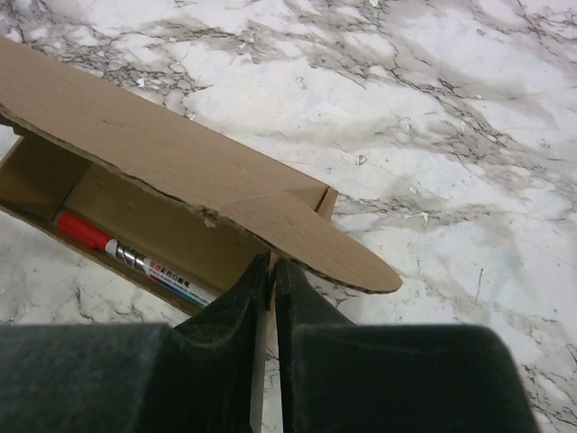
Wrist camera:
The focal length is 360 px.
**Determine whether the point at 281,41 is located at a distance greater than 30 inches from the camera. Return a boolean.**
false

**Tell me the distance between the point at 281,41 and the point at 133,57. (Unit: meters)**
0.123 meters

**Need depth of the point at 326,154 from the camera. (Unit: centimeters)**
25.3 centimeters

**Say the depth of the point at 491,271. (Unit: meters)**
0.222 meters

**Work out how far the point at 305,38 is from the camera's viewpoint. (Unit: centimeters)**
28.8 centimeters

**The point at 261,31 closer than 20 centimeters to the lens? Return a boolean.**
false

